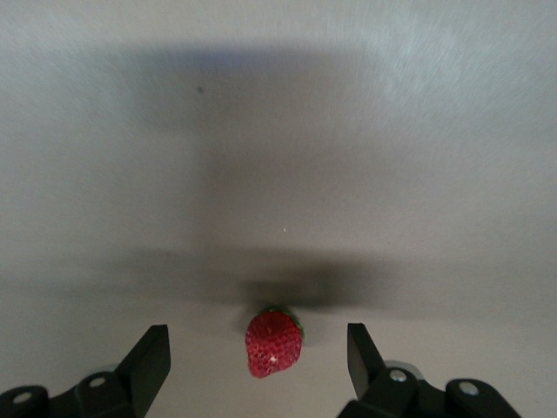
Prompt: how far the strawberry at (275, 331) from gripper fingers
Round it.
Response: ~2 cm

